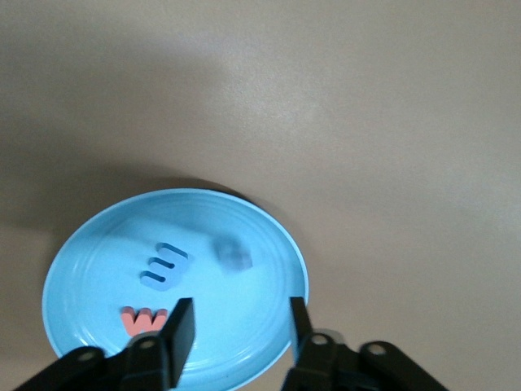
(1) up or down, gripper frame, gripper line to the blurred blob seen at 234,253, how far
I need it in m.
Solution: The blurred blob seen at 234,253 is 0.003 meters up.
(2) At what distance from the camera does the blurred blob seen at 234,253 appear in m?
Solution: 0.254 meters or so.
(3) Which direction, left or right, aligns the end effector with the blurred blob seen at 234,253?
Solution: Left, no doubt.
